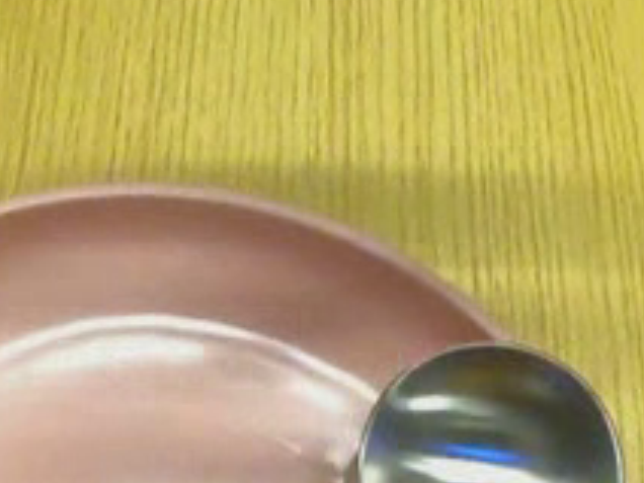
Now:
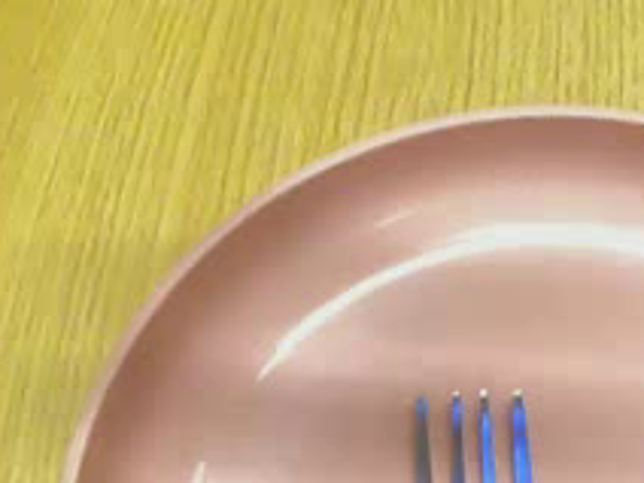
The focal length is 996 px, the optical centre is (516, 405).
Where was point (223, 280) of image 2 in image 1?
out of view
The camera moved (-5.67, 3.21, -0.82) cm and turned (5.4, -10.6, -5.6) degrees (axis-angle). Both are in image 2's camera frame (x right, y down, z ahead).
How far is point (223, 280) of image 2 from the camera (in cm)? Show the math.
In image 1: out of view, so can't triangulate
Estimated depth: about 18.8 cm
